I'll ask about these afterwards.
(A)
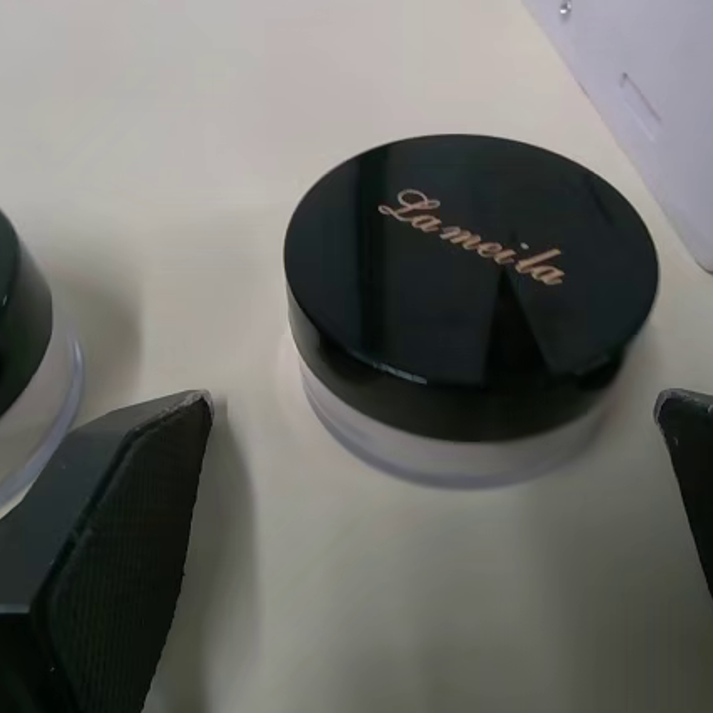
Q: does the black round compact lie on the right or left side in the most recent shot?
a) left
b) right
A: b
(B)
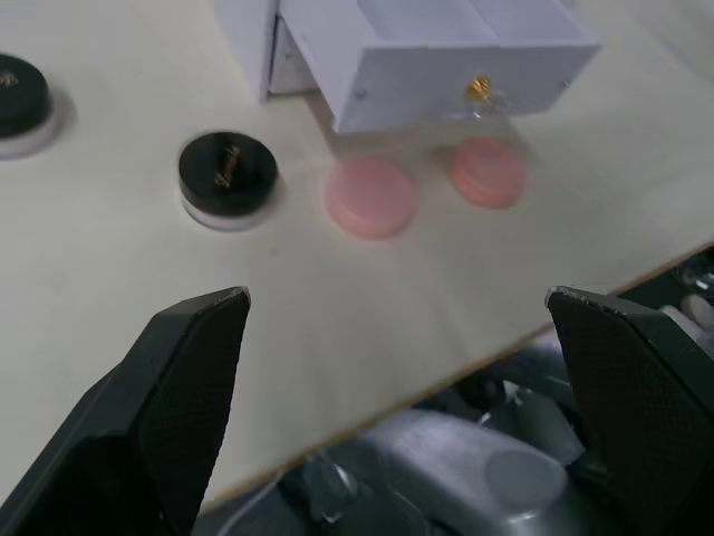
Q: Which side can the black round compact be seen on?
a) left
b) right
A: a
